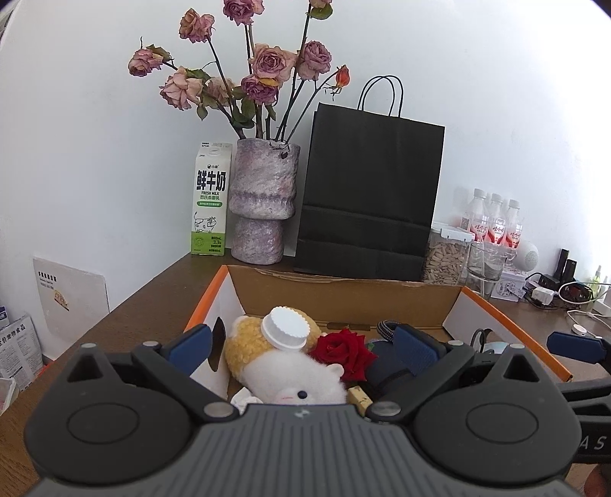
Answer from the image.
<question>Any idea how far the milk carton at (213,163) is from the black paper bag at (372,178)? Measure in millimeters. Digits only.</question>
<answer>310</answer>
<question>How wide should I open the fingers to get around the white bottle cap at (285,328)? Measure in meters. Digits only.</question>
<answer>0.039</answer>
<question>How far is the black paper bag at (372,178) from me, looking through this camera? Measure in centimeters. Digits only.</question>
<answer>50.9</answer>
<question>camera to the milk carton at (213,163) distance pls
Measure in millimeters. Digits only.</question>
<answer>525</answer>
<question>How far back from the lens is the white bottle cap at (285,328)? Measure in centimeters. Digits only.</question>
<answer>22.1</answer>
